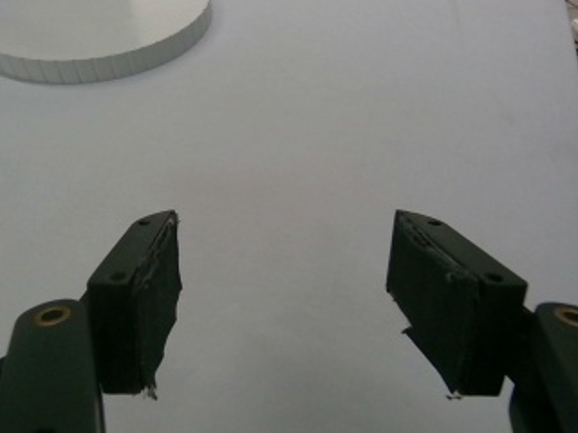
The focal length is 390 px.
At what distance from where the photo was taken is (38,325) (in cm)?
6.1

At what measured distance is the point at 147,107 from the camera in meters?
0.216

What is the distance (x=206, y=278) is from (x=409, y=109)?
15.7cm

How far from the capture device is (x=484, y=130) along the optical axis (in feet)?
0.760

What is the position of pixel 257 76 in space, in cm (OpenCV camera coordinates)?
(-2.0, -8.7, 24.2)

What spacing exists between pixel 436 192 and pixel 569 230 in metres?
0.061

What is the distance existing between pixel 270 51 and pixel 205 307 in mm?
183

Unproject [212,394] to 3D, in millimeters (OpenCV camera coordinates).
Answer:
(-27, 61, 133)

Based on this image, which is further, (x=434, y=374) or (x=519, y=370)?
(x=434, y=374)

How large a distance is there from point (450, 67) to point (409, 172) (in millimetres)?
106

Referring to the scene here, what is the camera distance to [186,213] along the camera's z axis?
0.176m

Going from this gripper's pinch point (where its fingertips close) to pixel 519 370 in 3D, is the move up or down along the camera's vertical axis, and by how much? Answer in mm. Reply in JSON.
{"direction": "down", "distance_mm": 21}

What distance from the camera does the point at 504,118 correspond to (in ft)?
0.788

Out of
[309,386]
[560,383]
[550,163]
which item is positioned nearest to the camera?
[560,383]

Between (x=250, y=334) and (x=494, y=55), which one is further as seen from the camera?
(x=494, y=55)

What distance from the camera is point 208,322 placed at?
5.81 inches

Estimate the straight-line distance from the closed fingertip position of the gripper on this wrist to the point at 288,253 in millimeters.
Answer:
58

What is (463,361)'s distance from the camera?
76 mm

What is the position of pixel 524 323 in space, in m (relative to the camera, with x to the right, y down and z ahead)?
(0.041, 0.019, 0.073)

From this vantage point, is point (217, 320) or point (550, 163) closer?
point (217, 320)

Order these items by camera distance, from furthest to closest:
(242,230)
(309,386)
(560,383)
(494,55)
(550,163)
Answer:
(494,55)
(550,163)
(242,230)
(309,386)
(560,383)

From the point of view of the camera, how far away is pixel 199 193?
0.184 meters

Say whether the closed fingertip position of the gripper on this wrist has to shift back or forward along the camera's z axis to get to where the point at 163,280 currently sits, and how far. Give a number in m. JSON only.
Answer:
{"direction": "back", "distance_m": 0.031}

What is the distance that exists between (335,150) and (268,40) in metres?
0.110

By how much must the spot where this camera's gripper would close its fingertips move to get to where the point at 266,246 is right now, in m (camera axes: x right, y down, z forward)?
(-0.008, 0.007, 0.058)

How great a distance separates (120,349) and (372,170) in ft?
0.531

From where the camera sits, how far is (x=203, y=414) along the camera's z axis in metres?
0.129
